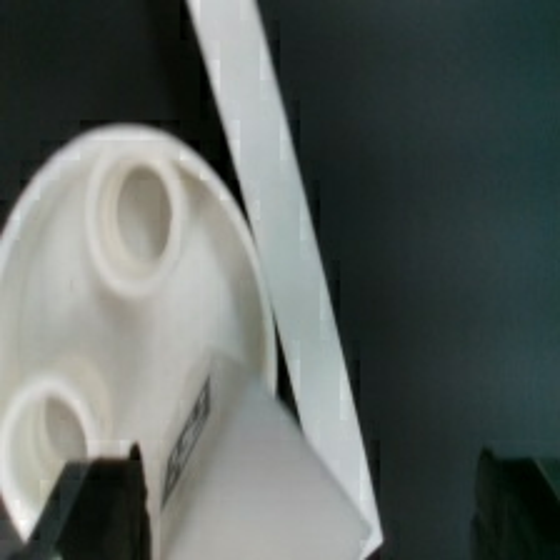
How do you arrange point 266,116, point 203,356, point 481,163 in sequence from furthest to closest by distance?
1. point 481,163
2. point 203,356
3. point 266,116

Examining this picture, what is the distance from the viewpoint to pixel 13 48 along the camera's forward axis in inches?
5.96

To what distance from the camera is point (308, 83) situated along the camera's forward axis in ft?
0.546

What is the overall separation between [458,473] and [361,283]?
7.2 centimetres

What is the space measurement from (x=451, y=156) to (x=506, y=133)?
0.087 feet

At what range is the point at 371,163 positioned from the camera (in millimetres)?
172

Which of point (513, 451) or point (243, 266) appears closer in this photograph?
point (243, 266)

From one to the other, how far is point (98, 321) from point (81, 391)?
1.6 cm

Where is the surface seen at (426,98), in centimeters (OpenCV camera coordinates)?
(6.2, -4.3, 17.3)

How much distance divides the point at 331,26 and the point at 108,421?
5.06 inches

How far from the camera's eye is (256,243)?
141 millimetres

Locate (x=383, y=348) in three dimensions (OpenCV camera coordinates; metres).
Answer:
(0.045, 0.019, 0.180)

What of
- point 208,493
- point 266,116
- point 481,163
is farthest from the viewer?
point 481,163

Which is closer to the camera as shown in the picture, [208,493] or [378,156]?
[208,493]

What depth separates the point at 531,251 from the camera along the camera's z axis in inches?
7.28

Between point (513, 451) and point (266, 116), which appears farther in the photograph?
point (513, 451)

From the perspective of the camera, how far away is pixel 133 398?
0.160 meters

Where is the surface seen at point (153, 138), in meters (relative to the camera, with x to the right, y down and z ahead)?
(-0.044, -0.026, 0.135)

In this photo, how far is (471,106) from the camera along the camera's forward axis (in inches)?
6.93

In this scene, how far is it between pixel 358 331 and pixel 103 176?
109mm

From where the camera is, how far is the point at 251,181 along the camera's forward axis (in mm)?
139

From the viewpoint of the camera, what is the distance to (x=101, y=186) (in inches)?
5.27
